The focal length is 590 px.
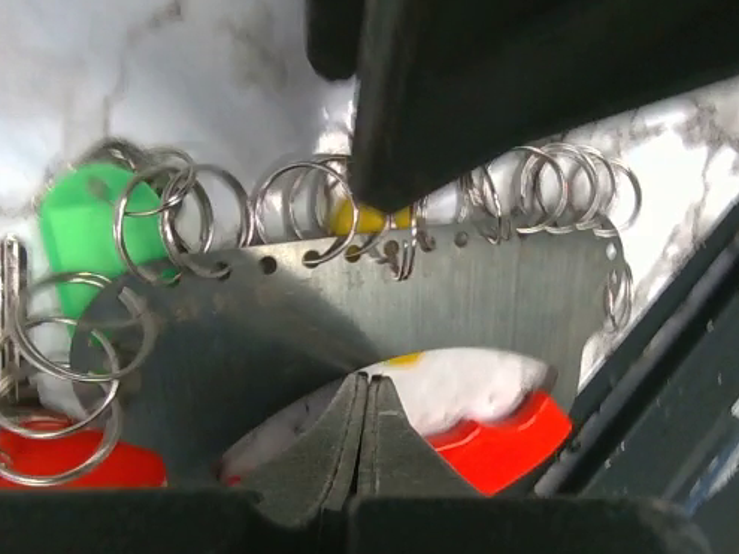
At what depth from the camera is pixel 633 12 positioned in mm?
76

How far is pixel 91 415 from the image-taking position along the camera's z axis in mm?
120

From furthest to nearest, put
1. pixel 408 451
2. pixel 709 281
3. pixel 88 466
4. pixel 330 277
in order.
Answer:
1. pixel 709 281
2. pixel 330 277
3. pixel 88 466
4. pixel 408 451

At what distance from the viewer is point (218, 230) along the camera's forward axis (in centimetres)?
12.8

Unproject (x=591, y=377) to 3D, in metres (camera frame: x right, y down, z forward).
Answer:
(0.075, 0.034, 0.193)

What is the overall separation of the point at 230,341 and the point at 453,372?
6.6 centimetres

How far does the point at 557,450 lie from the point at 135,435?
141mm

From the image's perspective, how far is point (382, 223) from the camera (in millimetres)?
143

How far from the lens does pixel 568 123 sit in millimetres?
93

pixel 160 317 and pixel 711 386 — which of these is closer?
pixel 160 317

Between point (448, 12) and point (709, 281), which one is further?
point (709, 281)

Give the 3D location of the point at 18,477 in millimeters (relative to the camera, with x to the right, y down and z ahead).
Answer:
(-66, 38, 110)

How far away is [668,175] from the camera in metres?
0.190

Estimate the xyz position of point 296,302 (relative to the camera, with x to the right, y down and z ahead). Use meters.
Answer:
(-0.017, 0.006, 0.136)

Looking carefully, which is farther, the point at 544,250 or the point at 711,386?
the point at 711,386

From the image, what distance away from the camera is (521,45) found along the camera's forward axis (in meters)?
0.078

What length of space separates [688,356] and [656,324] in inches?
1.16

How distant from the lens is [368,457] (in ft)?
0.296

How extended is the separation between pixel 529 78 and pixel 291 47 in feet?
0.205

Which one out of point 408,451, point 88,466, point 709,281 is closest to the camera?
point 408,451

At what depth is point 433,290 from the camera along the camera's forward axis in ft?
0.502

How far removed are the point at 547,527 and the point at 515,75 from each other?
0.068m

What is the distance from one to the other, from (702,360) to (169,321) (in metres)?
0.202
